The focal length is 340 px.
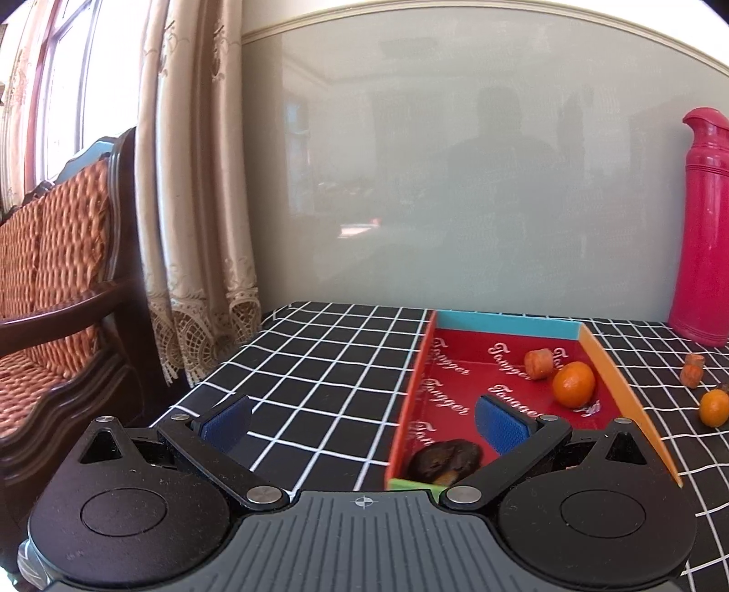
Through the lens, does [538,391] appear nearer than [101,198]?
Yes

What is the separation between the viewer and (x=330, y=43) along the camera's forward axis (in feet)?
1.496

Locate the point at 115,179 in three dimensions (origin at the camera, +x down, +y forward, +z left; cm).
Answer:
(-26.9, 50.2, 49.2)

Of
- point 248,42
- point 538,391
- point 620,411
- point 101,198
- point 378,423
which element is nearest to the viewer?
point 620,411

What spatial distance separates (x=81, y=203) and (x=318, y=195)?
56.0 centimetres

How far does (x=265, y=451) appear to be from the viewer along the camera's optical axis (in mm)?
237

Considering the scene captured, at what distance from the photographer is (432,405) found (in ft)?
0.941

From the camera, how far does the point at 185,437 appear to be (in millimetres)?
79

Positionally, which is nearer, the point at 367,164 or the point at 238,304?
the point at 367,164

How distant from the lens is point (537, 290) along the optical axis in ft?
1.667

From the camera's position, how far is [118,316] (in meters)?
0.525

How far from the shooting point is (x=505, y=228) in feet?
1.621

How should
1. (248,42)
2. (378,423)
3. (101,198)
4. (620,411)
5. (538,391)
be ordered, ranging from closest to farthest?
(620,411) → (378,423) → (538,391) → (248,42) → (101,198)

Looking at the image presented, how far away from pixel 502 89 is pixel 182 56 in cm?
52.4

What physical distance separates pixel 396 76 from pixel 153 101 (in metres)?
0.408

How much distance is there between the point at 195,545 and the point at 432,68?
602mm

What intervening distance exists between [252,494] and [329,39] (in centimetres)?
65.5

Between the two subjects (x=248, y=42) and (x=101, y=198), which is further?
(x=101, y=198)

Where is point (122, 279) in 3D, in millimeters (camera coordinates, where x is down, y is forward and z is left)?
(-68, 534, 465)

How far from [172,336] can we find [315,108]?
0.472m

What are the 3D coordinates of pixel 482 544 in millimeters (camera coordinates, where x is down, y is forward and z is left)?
(39, 46, -20)

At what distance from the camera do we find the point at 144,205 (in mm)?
455

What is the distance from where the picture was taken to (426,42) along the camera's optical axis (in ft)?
1.369
